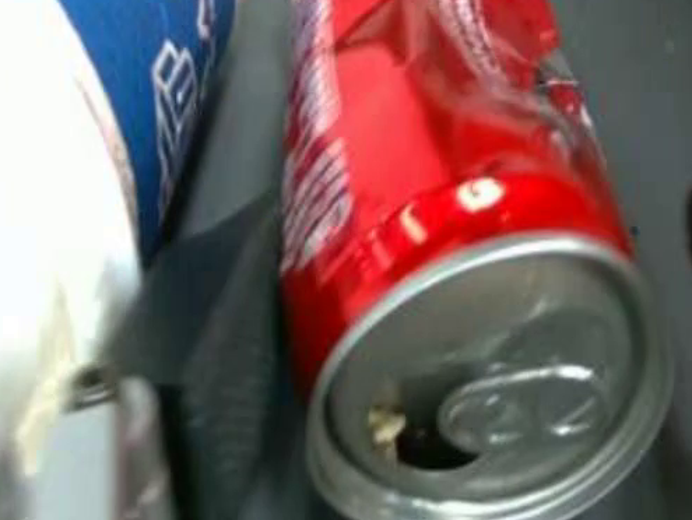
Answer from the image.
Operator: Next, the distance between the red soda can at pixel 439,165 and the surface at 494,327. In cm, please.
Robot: 1.9cm
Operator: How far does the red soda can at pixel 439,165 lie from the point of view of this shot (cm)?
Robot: 9.2cm
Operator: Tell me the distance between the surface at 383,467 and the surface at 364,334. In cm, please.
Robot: 2.6cm
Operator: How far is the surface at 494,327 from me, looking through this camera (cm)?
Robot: 9.5cm
